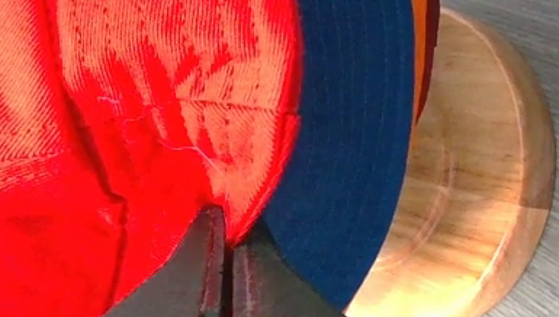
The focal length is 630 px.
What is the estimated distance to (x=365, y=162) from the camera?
141 mm

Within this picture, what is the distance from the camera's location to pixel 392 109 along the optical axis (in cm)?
14.1

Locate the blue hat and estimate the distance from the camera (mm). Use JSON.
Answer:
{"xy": [344, 53], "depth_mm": 135}

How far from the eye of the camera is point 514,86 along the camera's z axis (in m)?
0.240

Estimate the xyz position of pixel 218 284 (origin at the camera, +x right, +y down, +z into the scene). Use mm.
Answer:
(-10, 20, 99)

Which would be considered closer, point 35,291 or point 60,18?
point 60,18

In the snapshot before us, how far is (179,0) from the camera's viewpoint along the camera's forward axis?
0.380 feet

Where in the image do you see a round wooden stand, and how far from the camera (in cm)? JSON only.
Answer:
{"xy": [475, 183], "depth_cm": 24.4}

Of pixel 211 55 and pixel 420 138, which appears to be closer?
pixel 211 55

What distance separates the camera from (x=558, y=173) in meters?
0.250

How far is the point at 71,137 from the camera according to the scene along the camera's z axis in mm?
124

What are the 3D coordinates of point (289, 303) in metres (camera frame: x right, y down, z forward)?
(0.001, 0.020, 0.089)

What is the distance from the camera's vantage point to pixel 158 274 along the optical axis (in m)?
0.100

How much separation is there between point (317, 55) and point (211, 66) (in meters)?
0.026

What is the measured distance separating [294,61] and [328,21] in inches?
1.02

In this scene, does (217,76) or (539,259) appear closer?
(217,76)

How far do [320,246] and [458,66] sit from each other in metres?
0.136

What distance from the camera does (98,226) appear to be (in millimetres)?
143
